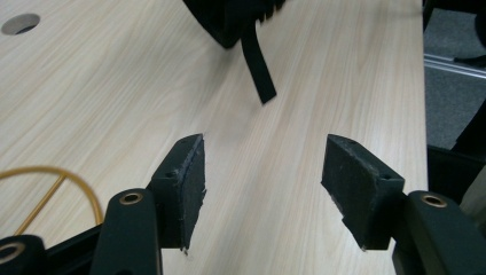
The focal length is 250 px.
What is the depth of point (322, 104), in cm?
25.4
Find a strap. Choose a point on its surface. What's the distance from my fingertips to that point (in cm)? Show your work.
Where the fingertips would meet: at (264, 154), depth ≈ 11.4 cm
Strap: at (258, 71), depth ≈ 19.8 cm
Ahead = object depth - fingertip depth = 19.8 - 11.4 = 8.4 cm
Right of the fingertips ≈ 0.3 cm
Down from the fingertips ≈ -6.0 cm
Total distance = √(ahead² + right² + down²) = √(8.4² + 0.3² + (-6.0)²) = 10.3 cm
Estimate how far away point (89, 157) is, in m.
0.23
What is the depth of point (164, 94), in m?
0.27
